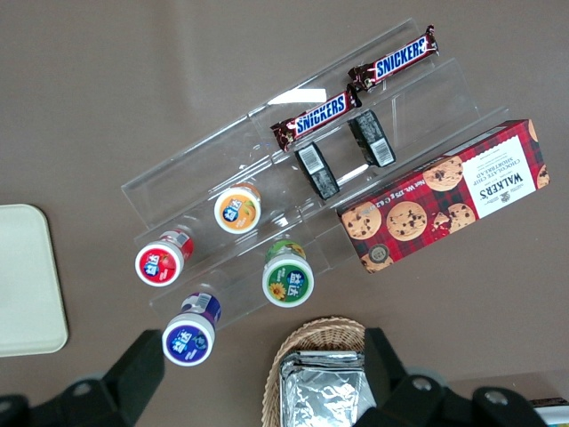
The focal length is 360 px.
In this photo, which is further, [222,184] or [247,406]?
[247,406]

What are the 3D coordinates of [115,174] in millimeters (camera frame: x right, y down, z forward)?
(-275, -57, 557)

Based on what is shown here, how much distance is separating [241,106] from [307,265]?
0.29 metres

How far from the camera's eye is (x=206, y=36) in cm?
53.1

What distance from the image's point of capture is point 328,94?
1.783ft

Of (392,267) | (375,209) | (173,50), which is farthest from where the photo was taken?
(392,267)

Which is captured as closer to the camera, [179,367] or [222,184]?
[222,184]

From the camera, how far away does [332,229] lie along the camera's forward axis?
54.3 cm

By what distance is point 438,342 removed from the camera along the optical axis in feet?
2.04

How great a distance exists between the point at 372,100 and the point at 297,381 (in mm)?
444

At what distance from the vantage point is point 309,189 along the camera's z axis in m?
0.57

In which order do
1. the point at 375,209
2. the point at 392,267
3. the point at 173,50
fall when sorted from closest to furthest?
the point at 375,209 < the point at 173,50 < the point at 392,267

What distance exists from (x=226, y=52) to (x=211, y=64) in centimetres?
2.9

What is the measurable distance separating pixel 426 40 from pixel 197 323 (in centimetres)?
45.7

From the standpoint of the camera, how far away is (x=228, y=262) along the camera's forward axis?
1.793 feet

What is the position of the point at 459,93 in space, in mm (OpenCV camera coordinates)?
(261, -181, 547)

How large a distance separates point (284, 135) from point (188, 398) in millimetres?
488

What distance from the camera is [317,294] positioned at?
1.963 feet

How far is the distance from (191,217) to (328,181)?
24.3cm

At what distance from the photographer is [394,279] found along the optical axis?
597 mm

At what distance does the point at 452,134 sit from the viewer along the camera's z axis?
55.0cm

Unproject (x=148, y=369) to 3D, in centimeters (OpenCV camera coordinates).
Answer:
(-5.0, 5.6, 12.6)
